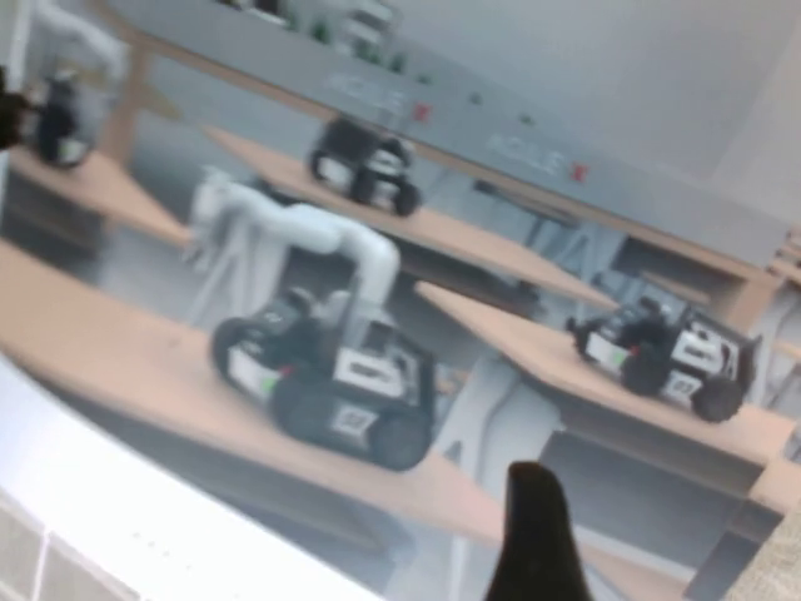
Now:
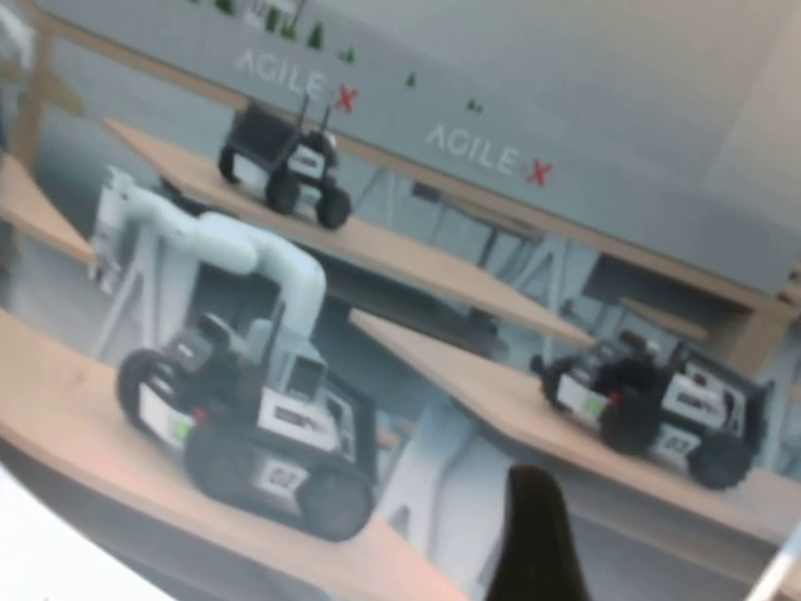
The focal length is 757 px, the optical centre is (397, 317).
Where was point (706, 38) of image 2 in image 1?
[712, 70]
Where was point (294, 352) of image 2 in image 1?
[368, 317]
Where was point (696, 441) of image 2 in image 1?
[698, 384]
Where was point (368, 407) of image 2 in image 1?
[430, 361]
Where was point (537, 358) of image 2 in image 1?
[571, 320]
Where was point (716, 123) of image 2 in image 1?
[719, 136]
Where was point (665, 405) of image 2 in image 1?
[674, 355]
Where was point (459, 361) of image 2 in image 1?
[512, 322]
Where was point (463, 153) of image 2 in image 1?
[517, 157]
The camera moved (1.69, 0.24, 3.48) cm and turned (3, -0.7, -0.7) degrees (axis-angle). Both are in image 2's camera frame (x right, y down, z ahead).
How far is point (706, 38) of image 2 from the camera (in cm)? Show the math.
Match in image 1: (712, 70)
Lens distortion: small
Corrected for the turn = (712, 70) rotated by (-3, 0.7, 0.7) degrees = (721, 116)
Shift in y = 116 - 38 = 78 px
Pixels from centre = 116 - 317 = -201 px
Depth = (focal length * move down - pixels from centre * move ahead) / shift = (757 * 0.24 - (-201) * 3.48) / 78 = (181.68 - (-699.48)) / 78 = 881.16 / 78 = 11.3 cm
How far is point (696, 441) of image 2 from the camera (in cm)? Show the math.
Match in image 1: (698, 384)
Lens distortion: small
Corrected for the turn = (698, 384) rotated by (-3, 0.7, 0.7) degrees = (710, 428)
Shift in x = 710 - 696 = 14 px
Pixels from centre = 710 - 397 = 313 px
Depth = (focal length * move right - pixels from centre * move ahead) / shift = (757 * 1.69 - 313 * 3.48) / 14 = (1279.33 - 1089.24) / 14 = 190.09 / 14 = 13.6 cm
